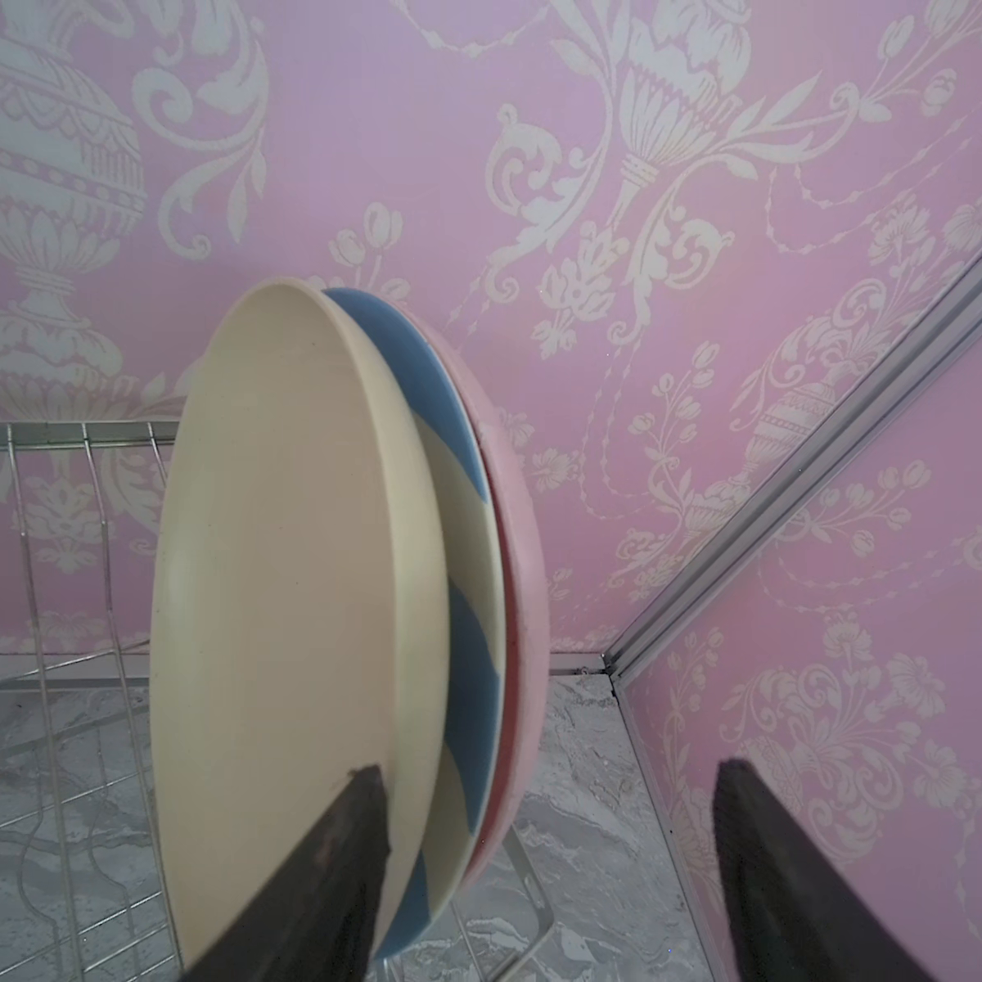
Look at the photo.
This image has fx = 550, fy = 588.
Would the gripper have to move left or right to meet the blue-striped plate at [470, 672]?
left

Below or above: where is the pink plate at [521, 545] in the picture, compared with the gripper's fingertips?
above

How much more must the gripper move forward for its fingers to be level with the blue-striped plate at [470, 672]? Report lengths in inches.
1.4 in

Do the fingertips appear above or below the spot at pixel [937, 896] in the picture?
above

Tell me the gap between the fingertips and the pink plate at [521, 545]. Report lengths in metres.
0.055 m

